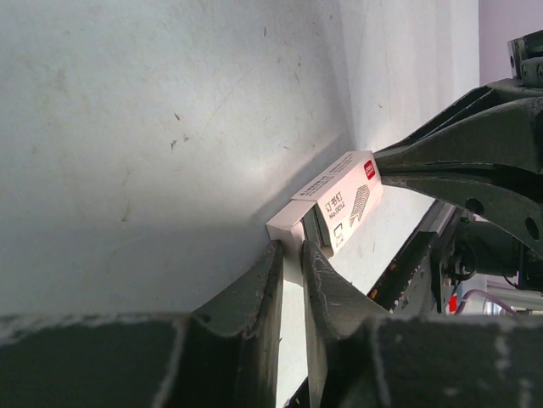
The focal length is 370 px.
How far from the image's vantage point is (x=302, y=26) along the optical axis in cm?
16.6

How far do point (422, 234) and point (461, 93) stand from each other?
8.88 inches

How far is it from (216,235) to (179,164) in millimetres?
28

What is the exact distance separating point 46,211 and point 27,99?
2.5cm

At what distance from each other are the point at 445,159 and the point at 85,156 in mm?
134

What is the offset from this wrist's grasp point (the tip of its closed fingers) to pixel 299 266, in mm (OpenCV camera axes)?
(3, 8, 2)

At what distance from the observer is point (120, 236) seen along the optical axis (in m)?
0.100

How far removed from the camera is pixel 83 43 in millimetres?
91

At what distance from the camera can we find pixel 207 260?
125mm

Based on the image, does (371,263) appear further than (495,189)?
Yes

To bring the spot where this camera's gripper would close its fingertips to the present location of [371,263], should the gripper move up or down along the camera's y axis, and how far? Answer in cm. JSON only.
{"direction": "down", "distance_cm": 2.2}

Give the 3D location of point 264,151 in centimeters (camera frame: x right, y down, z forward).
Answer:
(-0.3, -2.1, 14.7)

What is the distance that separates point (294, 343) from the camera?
170mm

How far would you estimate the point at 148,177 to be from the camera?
10.7 centimetres

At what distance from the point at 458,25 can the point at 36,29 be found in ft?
1.610

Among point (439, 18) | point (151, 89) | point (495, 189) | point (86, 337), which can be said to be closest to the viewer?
point (86, 337)

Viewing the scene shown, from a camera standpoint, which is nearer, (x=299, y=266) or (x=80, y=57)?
(x=80, y=57)

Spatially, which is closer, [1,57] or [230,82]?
[1,57]

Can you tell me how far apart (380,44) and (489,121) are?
0.463 ft

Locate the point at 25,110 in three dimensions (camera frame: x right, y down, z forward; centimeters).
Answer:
(-5.3, -2.0, 8.2)

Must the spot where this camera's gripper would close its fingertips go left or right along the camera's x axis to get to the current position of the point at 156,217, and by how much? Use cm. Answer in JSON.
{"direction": "left", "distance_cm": 4.2}

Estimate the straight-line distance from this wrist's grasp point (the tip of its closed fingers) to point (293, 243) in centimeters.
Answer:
0.4

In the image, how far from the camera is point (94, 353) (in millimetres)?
33

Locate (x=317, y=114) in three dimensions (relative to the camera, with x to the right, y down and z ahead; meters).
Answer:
(0.023, -0.044, 0.179)

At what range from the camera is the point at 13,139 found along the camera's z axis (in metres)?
0.081

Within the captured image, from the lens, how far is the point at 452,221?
407 mm

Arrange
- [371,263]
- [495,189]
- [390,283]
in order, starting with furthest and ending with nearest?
[390,283]
[371,263]
[495,189]
